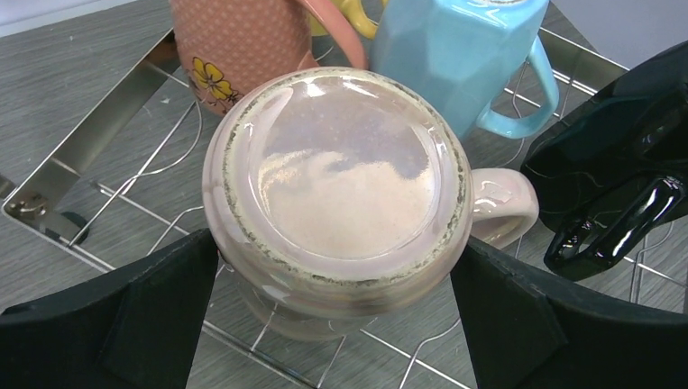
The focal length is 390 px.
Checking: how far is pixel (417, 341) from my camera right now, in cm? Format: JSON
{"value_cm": 26.1}

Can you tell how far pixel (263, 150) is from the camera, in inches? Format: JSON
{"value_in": 4.3}

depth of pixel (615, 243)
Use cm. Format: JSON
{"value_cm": 19.2}

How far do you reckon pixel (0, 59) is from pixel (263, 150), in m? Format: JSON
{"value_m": 0.318}

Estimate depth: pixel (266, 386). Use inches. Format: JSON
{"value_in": 9.4}

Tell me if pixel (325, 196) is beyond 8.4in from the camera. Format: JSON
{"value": false}

